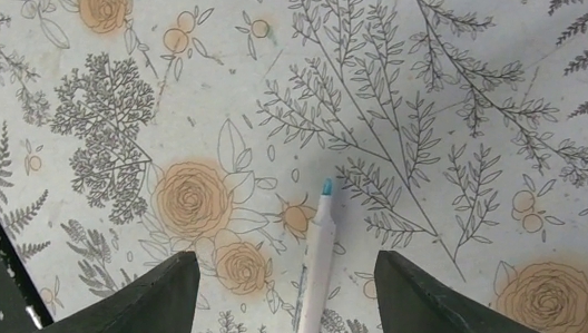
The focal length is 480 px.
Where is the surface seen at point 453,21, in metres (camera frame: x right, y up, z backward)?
(0.068, 0.061, -0.210)

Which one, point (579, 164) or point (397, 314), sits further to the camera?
point (579, 164)

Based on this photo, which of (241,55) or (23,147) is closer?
(241,55)

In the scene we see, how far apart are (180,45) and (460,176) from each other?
144mm

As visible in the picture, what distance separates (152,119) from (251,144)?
0.171 ft

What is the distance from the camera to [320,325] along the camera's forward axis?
23.1 cm

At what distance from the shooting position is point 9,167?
10.15 inches

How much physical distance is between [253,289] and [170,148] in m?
0.081

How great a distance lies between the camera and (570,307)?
0.208 m

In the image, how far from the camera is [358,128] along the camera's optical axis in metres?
0.221

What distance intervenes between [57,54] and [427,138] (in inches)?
7.40

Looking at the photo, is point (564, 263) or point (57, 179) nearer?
point (564, 263)

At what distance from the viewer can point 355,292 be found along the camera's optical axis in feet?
0.741

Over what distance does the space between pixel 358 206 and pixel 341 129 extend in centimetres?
3.6

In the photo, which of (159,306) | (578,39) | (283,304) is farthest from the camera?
(283,304)

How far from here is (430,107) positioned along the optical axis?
0.214 meters

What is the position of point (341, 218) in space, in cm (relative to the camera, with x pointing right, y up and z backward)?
(2.2, -2.5, -22.5)

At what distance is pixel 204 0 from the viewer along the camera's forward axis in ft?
0.757

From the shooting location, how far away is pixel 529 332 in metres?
0.085

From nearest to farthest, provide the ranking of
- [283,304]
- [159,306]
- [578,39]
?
[159,306] → [578,39] → [283,304]

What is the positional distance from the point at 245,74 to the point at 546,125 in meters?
0.134

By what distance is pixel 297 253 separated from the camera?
23.0cm

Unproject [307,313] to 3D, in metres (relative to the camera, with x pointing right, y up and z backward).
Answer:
(0.007, -0.071, -0.228)
